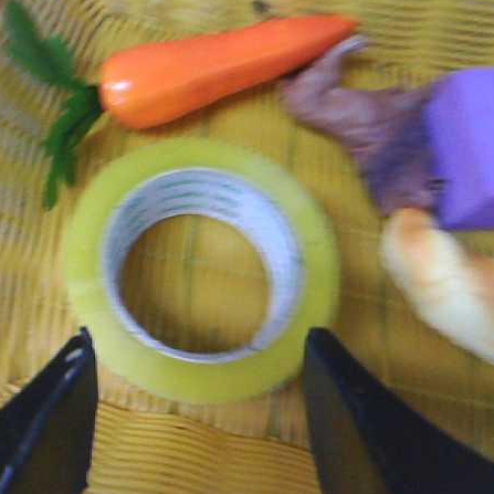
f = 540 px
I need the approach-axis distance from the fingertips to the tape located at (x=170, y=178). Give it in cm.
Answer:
12.9cm
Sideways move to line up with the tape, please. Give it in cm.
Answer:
left 1.0cm
